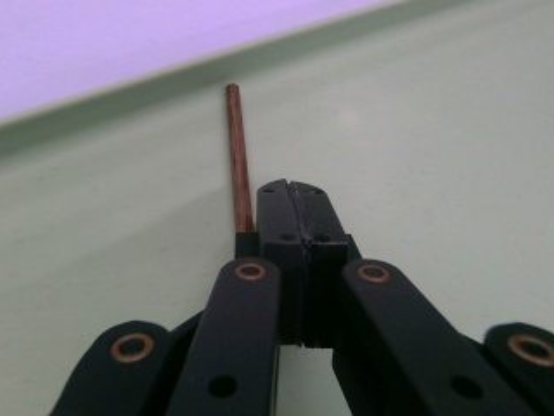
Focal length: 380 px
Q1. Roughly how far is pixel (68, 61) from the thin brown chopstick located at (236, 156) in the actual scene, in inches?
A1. About 2.6 in

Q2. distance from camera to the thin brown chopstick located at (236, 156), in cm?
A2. About 11.8 cm

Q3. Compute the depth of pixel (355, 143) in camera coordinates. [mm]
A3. About 132 mm

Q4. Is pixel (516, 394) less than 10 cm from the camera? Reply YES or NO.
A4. YES

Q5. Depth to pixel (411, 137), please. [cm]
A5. About 13.9 cm

